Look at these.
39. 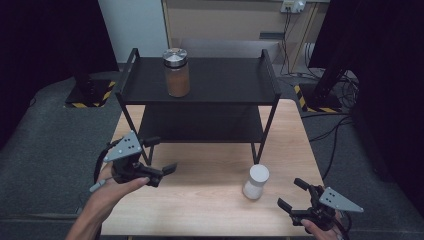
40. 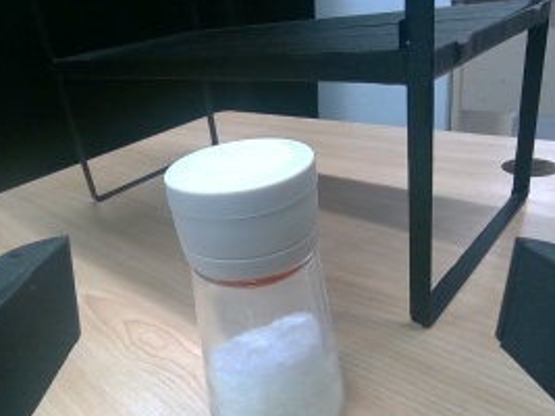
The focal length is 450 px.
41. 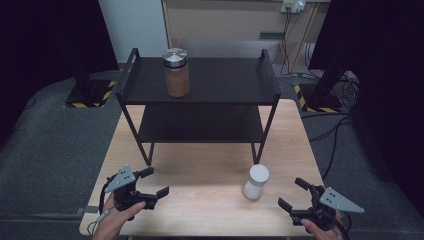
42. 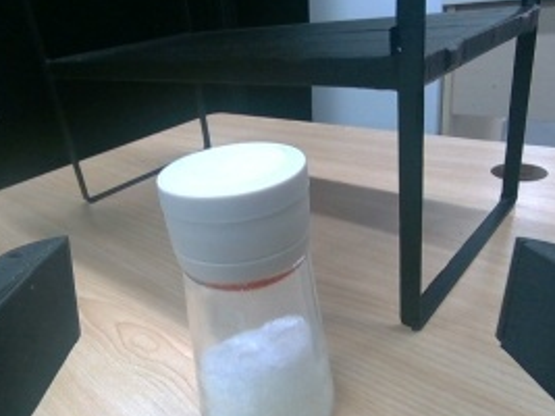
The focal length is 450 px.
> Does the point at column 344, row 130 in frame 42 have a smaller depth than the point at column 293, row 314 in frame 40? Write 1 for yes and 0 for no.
0
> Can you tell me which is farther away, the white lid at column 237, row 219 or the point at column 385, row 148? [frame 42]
The point at column 385, row 148.
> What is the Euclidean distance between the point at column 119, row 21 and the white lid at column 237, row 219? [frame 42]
146.6 centimeters.
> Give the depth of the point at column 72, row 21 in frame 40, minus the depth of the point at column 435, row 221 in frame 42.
90.2 centimeters.
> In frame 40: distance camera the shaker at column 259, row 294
16.3 centimeters.
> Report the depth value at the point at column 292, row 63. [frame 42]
24.7 centimeters.
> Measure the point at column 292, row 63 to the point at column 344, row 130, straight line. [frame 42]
39.8 centimeters.
